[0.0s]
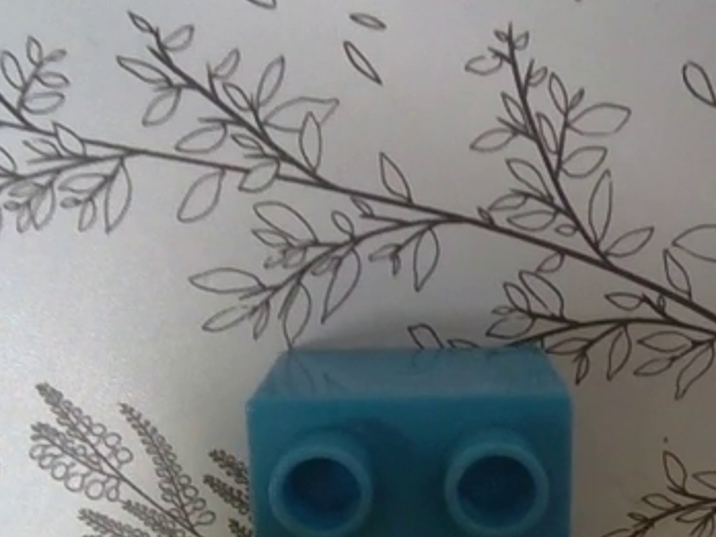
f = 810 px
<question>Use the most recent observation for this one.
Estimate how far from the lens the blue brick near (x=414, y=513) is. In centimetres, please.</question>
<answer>7.8</answer>
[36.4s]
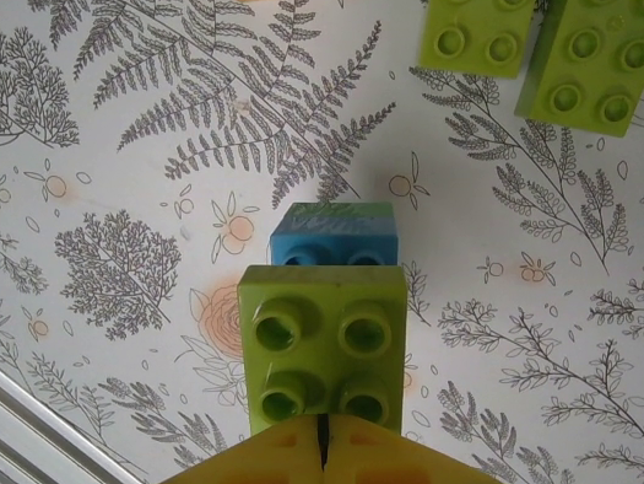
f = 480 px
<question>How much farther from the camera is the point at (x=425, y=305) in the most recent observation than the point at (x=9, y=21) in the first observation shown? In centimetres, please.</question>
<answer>10.9</answer>
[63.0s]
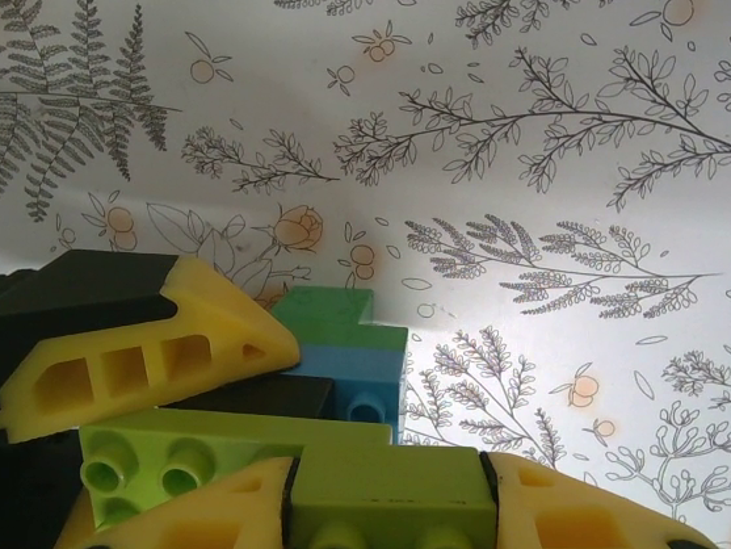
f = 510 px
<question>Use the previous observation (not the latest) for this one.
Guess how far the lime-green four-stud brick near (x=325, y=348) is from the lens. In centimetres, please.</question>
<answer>9.5</answer>
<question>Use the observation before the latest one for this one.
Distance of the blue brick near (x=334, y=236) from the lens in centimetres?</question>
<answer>11.8</answer>
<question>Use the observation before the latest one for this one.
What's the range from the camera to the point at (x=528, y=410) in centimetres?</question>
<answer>21.3</answer>
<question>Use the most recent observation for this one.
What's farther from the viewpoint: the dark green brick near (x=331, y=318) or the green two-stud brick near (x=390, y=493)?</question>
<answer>dark green brick</answer>
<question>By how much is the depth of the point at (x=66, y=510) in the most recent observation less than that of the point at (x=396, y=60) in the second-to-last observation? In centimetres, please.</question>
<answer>4.8</answer>
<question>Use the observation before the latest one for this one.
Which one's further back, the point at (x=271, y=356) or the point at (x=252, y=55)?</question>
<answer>point at (x=252, y=55)</answer>
